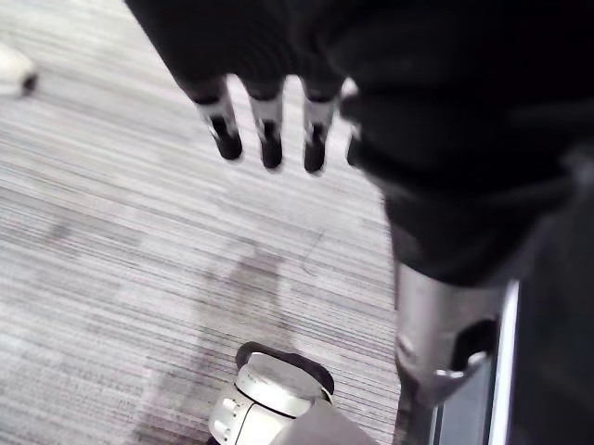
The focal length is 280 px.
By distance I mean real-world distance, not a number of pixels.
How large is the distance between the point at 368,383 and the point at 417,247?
529 millimetres

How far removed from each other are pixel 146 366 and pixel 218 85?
545mm

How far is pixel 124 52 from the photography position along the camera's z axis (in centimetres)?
66.9

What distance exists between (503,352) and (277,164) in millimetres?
450

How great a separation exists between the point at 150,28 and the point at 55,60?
84.6cm

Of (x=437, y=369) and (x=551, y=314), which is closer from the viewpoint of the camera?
(x=437, y=369)

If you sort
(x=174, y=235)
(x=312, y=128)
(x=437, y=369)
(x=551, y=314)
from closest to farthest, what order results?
(x=437, y=369)
(x=312, y=128)
(x=551, y=314)
(x=174, y=235)

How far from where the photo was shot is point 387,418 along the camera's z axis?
50.4 centimetres

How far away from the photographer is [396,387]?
52.2 cm

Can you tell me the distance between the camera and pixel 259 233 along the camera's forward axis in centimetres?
58.8

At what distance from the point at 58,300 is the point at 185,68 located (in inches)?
24.05

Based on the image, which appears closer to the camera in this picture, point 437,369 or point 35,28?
point 437,369

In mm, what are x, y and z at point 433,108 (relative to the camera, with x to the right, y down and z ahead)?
(26, -25, 58)

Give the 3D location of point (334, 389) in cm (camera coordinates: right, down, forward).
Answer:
(5.3, 29.1, 51.2)

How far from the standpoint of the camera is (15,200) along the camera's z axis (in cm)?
54.9

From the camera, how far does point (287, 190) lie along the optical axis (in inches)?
24.47

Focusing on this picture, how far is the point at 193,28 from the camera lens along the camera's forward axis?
0.078m

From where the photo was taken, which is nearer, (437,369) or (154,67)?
(437,369)

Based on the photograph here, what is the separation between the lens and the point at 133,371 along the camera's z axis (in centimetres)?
49.2

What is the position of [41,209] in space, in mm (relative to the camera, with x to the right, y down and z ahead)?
(-517, -39, 550)

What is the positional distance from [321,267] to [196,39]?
1.701ft

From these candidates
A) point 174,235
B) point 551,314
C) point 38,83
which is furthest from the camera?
point 38,83

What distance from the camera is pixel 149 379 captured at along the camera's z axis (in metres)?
0.491
